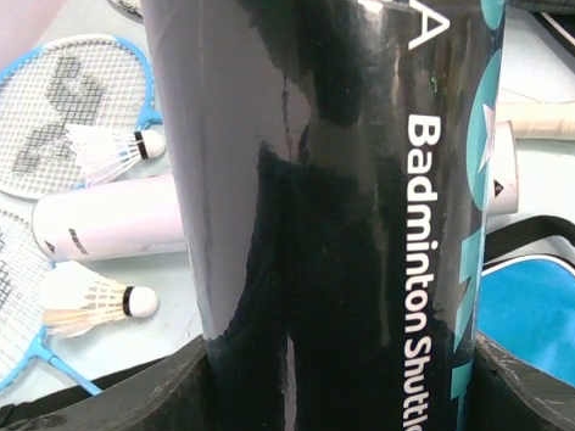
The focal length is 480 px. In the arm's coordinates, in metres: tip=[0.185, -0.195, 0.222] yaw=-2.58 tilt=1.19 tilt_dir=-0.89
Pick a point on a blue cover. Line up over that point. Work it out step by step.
Blue cover: pixel (540, 308)
Spot straight below the gripper: (347, 331)
Error right in the image ≈ 0.078 m
Error up in the image ≈ 0.044 m
Image right, in the arm's axes = (cos(yaw), sin(yaw)) = (cos(-2.58), sin(-2.58)) = (-0.846, -0.533)
Image up, in the arm's axes = (-sin(yaw), cos(yaw)) = (0.533, -0.846)
Move = error right · image right + error up · image up = 0.078 · (-0.846, -0.533) + 0.044 · (0.533, -0.846) = (-0.043, -0.079) m
Goal = tip + move = (0.185, -0.195) + (-0.043, -0.079) = (0.142, -0.274) m
Distance to move = √((-0.043)² + (-0.079)²) = 0.090 m
Lined up to begin with (within 0.02 m)? 0.090 ≥ 0.02, so no
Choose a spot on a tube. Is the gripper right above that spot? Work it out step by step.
Tube: pixel (329, 106)
Spot straight below the gripper: (347, 331)
Error right in the image ≈ 0.023 m (measured in the arm's xy plane; from this camera angle, the point appears left of the landing spot)
Error up in the image ≈ 0.018 m
Image right, in the arm's axes = (cos(yaw), sin(yaw)) = (cos(-2.58), sin(-2.58)) = (-0.846, -0.533)
Image up, in the arm's axes = (-sin(yaw), cos(yaw)) = (0.533, -0.846)
Move = error right · image right + error up · image up = 0.023 · (-0.846, -0.533) + 0.018 · (0.533, -0.846) = (-0.010, -0.027) m
Goal = tip + move = (0.185, -0.195) + (-0.010, -0.027) = (0.175, -0.222) m
Distance to move = √((-0.010)² + (-0.027)²) = 0.029 m
Lined up (within 0.02 m)? 0.029 ≥ 0.02, so no
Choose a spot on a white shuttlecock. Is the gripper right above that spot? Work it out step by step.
White shuttlecock: pixel (79, 298)
Spot straight below the gripper: (347, 331)
Error right in the image ≈ -0.280 m
Error up in the image ≈ 0.068 m
Image right, in the arm's axes = (cos(yaw), sin(yaw)) = (cos(-2.58), sin(-2.58)) = (-0.846, -0.533)
Image up, in the arm's axes = (-sin(yaw), cos(yaw)) = (0.533, -0.846)
Move = error right · image right + error up · image up = -0.280 · (-0.846, -0.533) + 0.068 · (0.533, -0.846) = (0.273, 0.092) m
Goal = tip + move = (0.185, -0.195) + (0.273, 0.092) = (0.458, -0.103) m
Distance to move = √(0.273² + 0.092²) = 0.288 m
Lined up (within 0.02 m)? 0.288 ≥ 0.02, so no
